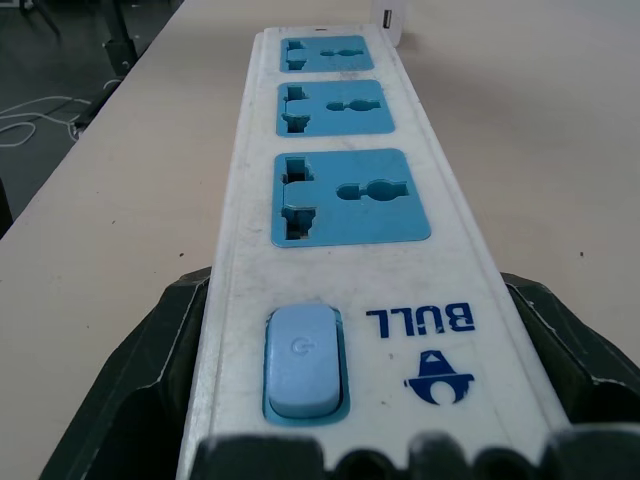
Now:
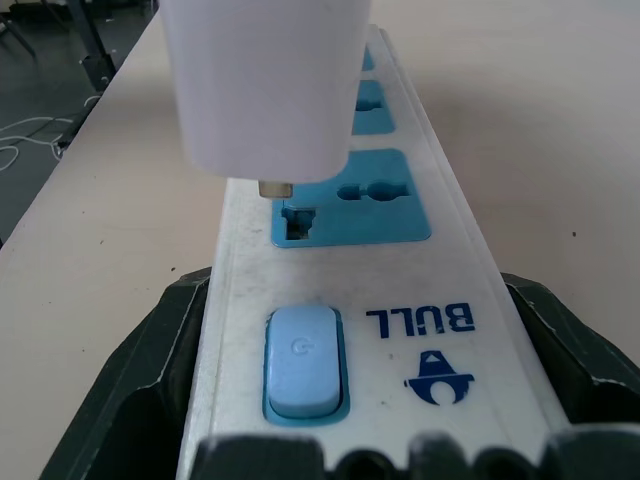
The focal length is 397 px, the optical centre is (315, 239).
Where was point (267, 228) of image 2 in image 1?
moved
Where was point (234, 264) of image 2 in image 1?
moved
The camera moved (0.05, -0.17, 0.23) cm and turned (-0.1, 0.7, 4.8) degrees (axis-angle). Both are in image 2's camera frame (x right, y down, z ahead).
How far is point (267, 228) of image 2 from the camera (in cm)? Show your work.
Match in image 1: it moved, so can't triangulate
Depth by eye ~ 8.1 cm
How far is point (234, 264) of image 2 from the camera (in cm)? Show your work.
Match in image 1: it moved, so can't triangulate
Depth by eye ~ 7.6 cm
